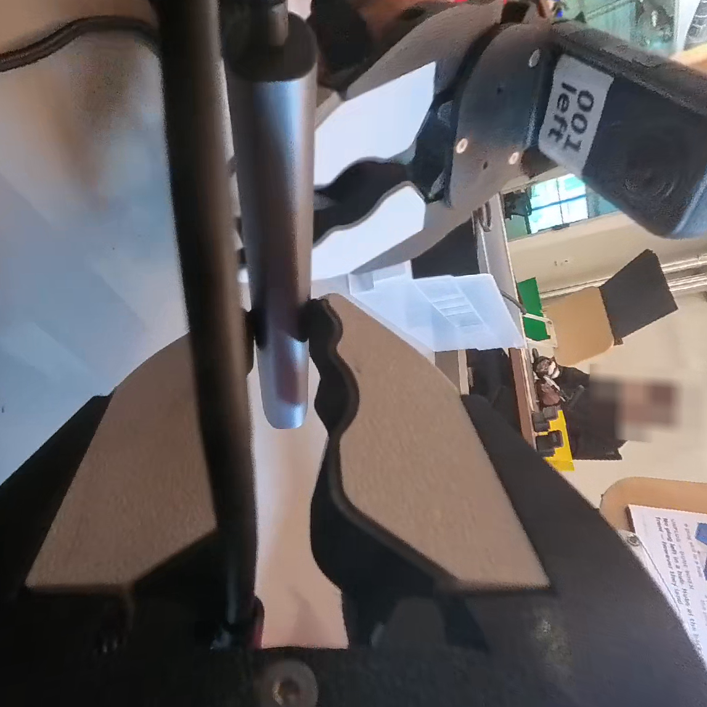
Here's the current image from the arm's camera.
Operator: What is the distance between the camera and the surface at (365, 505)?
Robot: About 0.074 m.
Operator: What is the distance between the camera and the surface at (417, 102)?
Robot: About 0.175 m.
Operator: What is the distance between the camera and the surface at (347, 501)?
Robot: About 0.075 m.
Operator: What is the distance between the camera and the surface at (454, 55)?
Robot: About 0.174 m.
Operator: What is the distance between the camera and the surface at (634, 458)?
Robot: About 4.549 m.
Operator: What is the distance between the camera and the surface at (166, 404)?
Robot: About 0.088 m.
